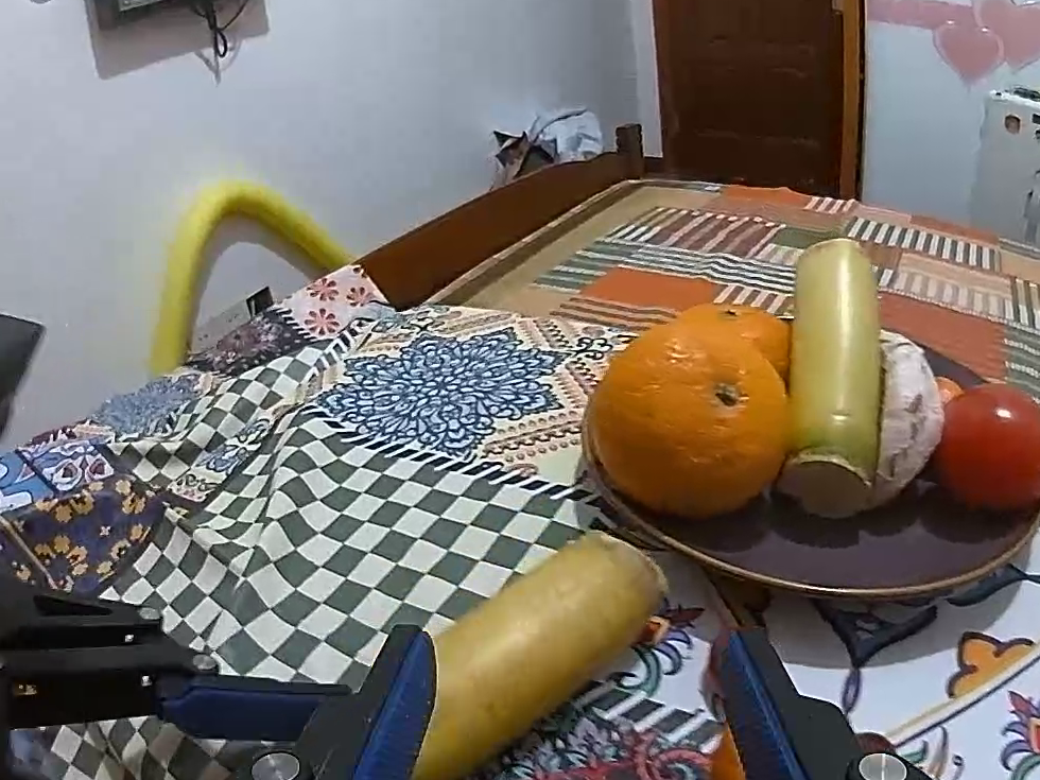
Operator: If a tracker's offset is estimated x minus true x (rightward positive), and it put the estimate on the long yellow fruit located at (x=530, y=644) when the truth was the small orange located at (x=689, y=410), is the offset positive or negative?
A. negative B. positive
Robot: A
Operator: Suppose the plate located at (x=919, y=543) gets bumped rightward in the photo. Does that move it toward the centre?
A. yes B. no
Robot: B
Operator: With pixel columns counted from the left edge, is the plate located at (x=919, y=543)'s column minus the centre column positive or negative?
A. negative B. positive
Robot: B
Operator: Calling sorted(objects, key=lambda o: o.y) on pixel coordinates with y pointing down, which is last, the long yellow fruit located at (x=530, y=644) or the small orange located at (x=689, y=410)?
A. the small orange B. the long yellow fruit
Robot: B
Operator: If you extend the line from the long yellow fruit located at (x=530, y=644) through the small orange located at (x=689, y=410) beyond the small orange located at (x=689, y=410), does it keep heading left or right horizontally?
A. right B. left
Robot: A
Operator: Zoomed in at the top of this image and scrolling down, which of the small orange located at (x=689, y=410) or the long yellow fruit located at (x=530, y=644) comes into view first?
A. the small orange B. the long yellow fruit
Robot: A
